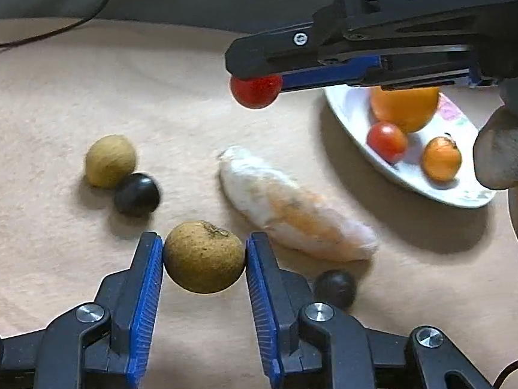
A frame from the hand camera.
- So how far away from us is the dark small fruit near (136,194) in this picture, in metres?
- 0.173 metres from the camera.
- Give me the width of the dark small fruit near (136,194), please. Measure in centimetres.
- About 2.2 centimetres, judging by the image.
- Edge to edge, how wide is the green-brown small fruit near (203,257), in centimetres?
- Maybe 2.6 centimetres.
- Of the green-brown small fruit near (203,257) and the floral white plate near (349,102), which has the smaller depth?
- The green-brown small fruit sits closer.
